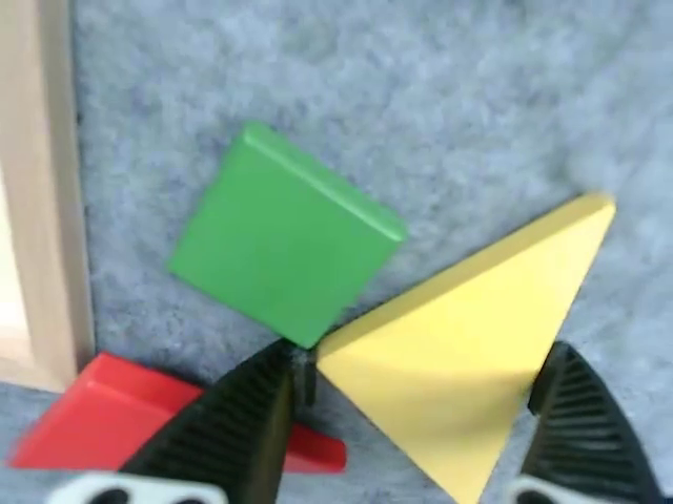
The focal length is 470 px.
Width-wise, the green square comes in at 3 centimeters.
In camera coordinates, the green square has a depth of 9 centimeters.
The direct distance between the yellow triangle located at x=473, y=327 and the green square located at x=285, y=236 works out to 4 centimeters.
